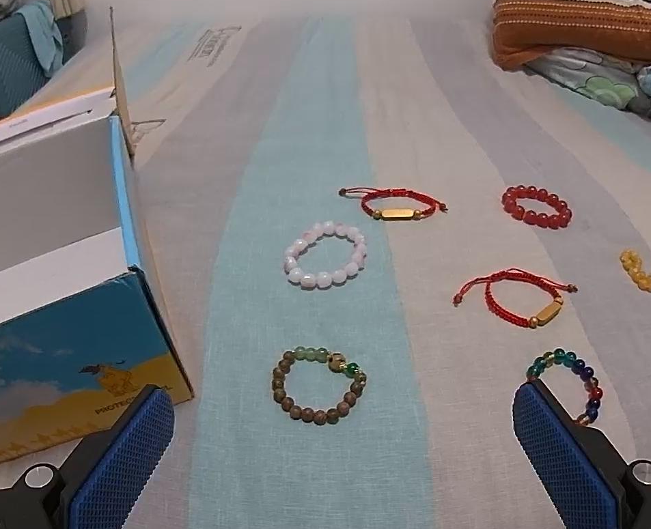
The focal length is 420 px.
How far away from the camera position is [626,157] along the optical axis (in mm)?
542

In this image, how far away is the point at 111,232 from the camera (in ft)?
1.289

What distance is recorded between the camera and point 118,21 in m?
1.117

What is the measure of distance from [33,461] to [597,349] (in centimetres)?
43.0

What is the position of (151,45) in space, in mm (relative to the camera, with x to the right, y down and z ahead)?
(-490, -613, 990)

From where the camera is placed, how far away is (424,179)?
458mm

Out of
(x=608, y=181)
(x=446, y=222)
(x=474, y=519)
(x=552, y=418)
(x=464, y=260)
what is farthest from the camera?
(x=608, y=181)

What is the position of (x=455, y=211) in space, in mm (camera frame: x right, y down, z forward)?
(130, -53, 407)

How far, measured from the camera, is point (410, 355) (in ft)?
0.935

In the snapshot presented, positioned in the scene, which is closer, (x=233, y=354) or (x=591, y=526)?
(x=591, y=526)

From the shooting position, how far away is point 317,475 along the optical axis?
227 millimetres

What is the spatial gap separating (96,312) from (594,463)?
8.08 inches

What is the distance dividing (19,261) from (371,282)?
363 mm

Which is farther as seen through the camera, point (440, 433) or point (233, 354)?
point (233, 354)

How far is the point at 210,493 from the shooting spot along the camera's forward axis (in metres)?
0.218

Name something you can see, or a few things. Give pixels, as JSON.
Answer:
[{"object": "brown bracelet", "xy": [317, 385]}, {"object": "box", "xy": [3, 318]}]

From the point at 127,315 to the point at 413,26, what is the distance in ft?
3.767

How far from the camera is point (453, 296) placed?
323mm
